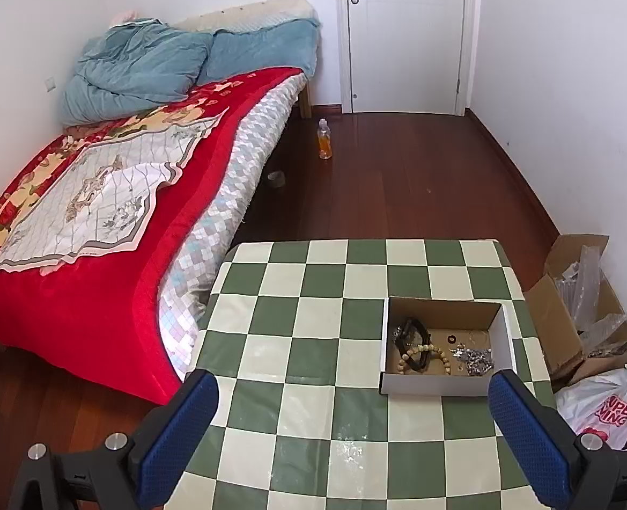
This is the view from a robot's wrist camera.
(1) How far apart, point to point, are the bottle at (324, 139) and the point at (472, 21)?
Solution: 1.434 m
(2) What depth would a depth sensor at the camera report for the shallow white cardboard box at (435, 385)?
Solution: 0.385 m
(3) which is nearer, the point at (472, 21) or the green-and-cream checked table at (328, 453)
Solution: the green-and-cream checked table at (328, 453)
(4) What's nearer the camera in this picture, the closed door at (403, 8) or the red blanket at (99, 300)?
Solution: the red blanket
(5) Ranking the point at (573, 325) and the bottle at (324, 139) by distance from the camera, which comes out farther?
Solution: the bottle at (324, 139)
(6) Say the depth of the point at (188, 344).
Solution: 0.568 m
(7) Not the pixel distance, the real one: how far is the shallow white cardboard box at (435, 385) from the closed door at (403, 8)?
Solution: 2.333 m
(8) please estimate depth for the point at (135, 186)
Solution: 0.881 m
